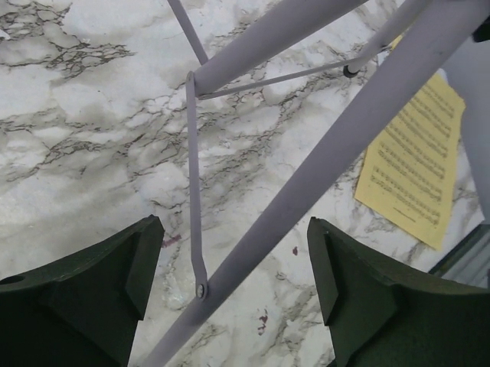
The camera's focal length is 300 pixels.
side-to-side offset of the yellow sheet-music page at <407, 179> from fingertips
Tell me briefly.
Just about 25.1 cm right.

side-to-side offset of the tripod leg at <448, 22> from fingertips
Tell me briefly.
Just about 5.7 cm right.

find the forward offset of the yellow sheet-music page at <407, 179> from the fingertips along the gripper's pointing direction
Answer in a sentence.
The yellow sheet-music page at <407, 179> is 22.0 cm ahead.

